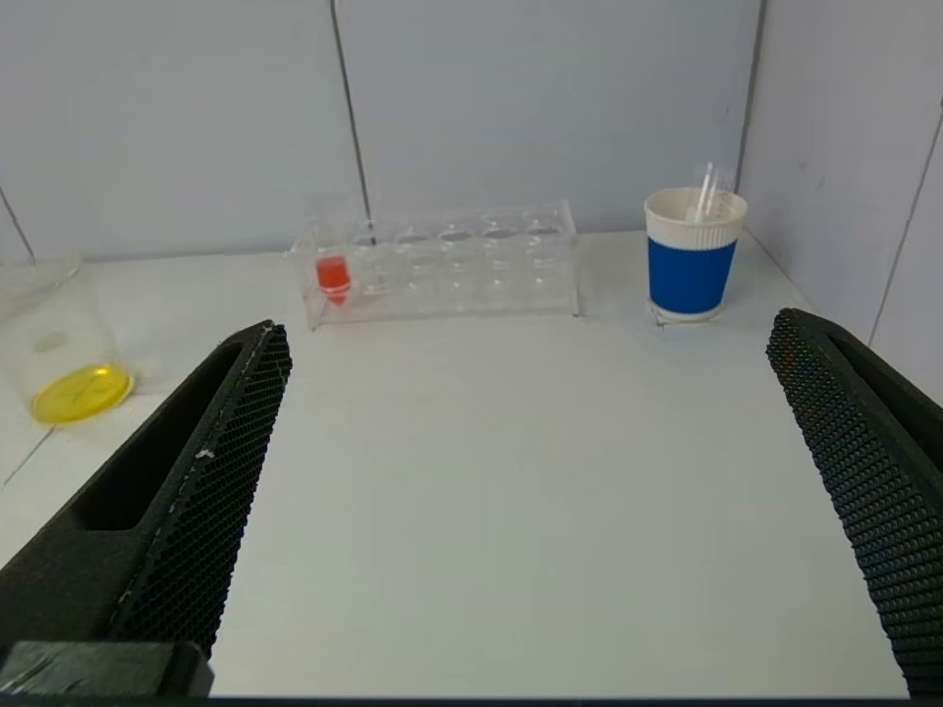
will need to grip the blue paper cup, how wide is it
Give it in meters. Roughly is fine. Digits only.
0.06
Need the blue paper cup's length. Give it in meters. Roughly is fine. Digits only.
0.11
